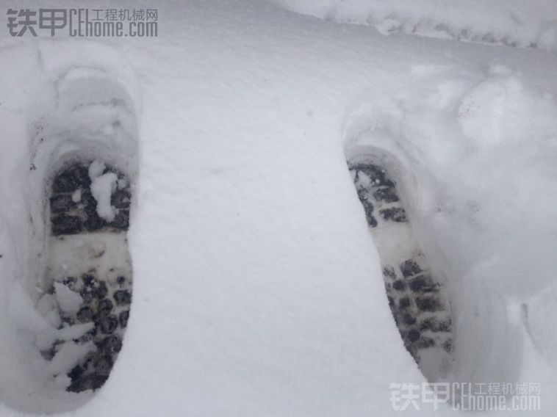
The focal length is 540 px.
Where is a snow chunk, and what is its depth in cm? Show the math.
Pixel: (105, 195)
Opposite edges: (104, 174), (108, 222)
Size in pixels = sqrt((108 - 104)**2 + (222 - 174)**2) = 48 px
Physical size ~ 5.9 cm
Distance = focal length * physical size / size in pixels = 540 * 5.9 / 48 = 66.4 cm
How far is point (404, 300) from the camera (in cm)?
67.2
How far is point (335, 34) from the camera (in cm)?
63.7
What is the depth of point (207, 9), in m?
0.62
